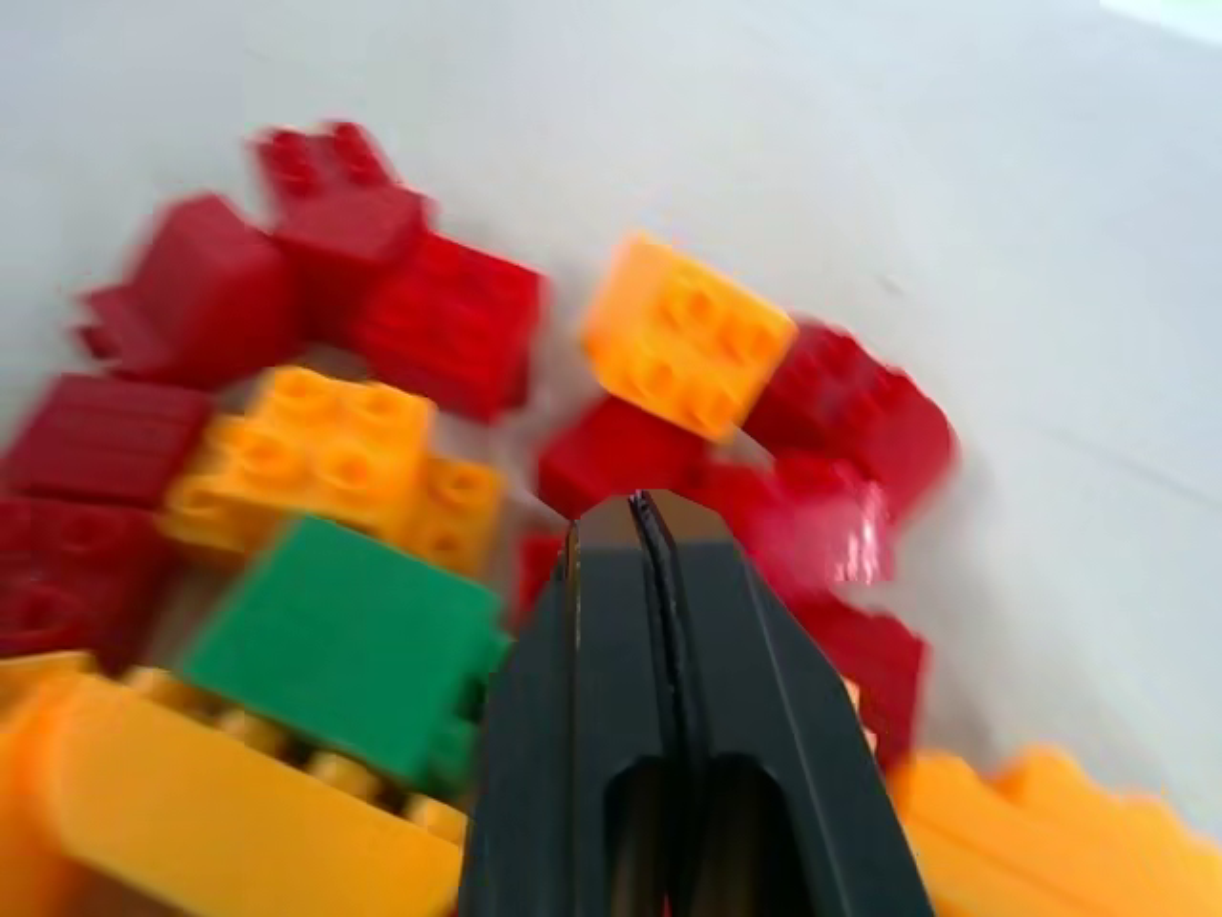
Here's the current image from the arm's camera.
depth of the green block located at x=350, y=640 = 10.5 cm
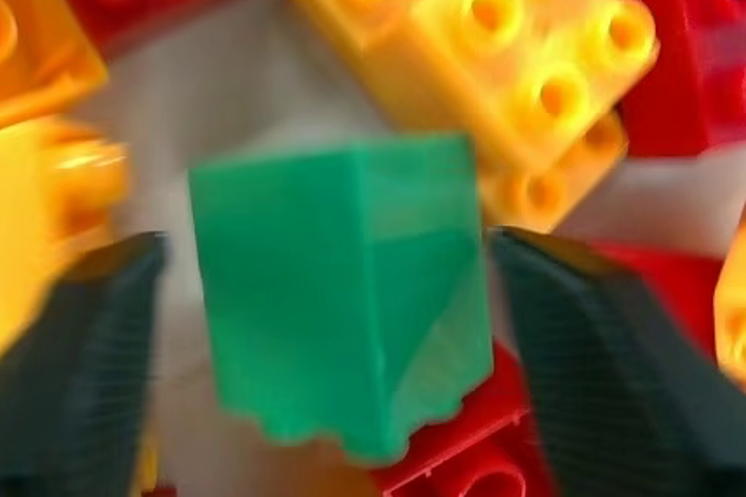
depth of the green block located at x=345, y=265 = 8.6 cm
